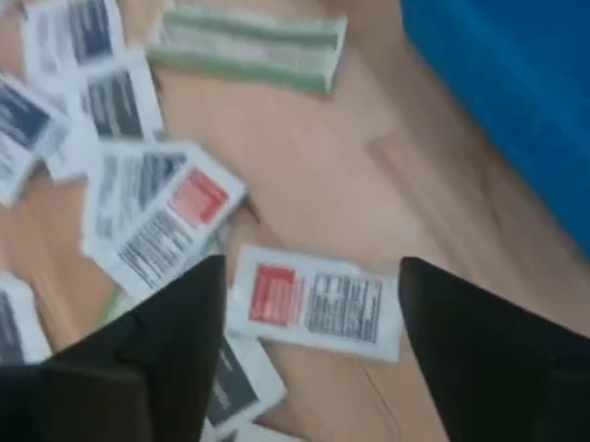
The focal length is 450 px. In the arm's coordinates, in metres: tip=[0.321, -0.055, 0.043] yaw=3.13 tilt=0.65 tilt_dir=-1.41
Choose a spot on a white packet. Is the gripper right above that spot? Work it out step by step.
White packet: at (305, 300)
Spot straight below the gripper: (319, 290)
Offset right in the image ≈ -0.005 m
Offset up in the image ≈ -0.003 m
Image right, in the arm's axes = (cos(yaw), sin(yaw)) = (cos(3.13), sin(3.13)) = (-1.000, 0.012)
Image up, in the arm's axes = (-sin(yaw), cos(yaw)) = (-0.012, -1.000)
Move = offset right × image right + offset up × image up = -0.005 × (-1.000, 0.012) + (-0.003) × (-0.012, -1.000) = (0.005, 0.003) m
New position = tip + move = (0.321, -0.055) + (0.005, 0.003) = (0.326, -0.052) m
Distance to move = √(0.005² + 0.003²) = 0.006 m
Lined up (within 0.02 m)? 0.006 < 0.02, so yes
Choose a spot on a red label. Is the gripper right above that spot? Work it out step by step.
Red label: at (199, 200)
Spot straight below the gripper: (319, 290)
Offset right in the image ≈ -0.047 m
Offset up in the image ≈ 0.036 m
Image right, in the arm's axes = (cos(yaw), sin(yaw)) = (cos(3.13), sin(3.13)) = (-1.000, 0.012)
Image up, in the arm's axes = (-sin(yaw), cos(yaw)) = (-0.012, -1.000)
Move = offset right × image right + offset up × image up = -0.047 × (-1.000, 0.012) + 0.036 × (-0.012, -1.000) = (0.047, -0.037) m
New position = tip + move = (0.321, -0.055) + (0.047, -0.037) = (0.368, -0.092) m
Distance to move = √(0.047² + (-0.037)²) = 0.060 m
Lined up (within 0.02 m)? 0.060 ≥ 0.02, so no
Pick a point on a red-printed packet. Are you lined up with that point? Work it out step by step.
Red-printed packet: at (163, 238)
Spot straight below the gripper: (319, 290)
Offset right in the image ≈ -0.061 m
Offset up in the image ≈ 0.020 m
Image right, in the arm's axes = (cos(yaw), sin(yaw)) = (cos(3.13), sin(3.13)) = (-1.000, 0.012)
Image up, in the arm's axes = (-sin(yaw), cos(yaw)) = (-0.012, -1.000)
Move = offset right × image right + offset up × image up = -0.061 × (-1.000, 0.012) + 0.020 × (-0.012, -1.000) = (0.061, -0.021) m
New position = tip + move = (0.321, -0.055) + (0.061, -0.021) = (0.382, -0.076) m
Distance to move = √(0.061² + (-0.021)²) = 0.065 m
Lined up (within 0.02 m)? 0.065 ≥ 0.02, so no
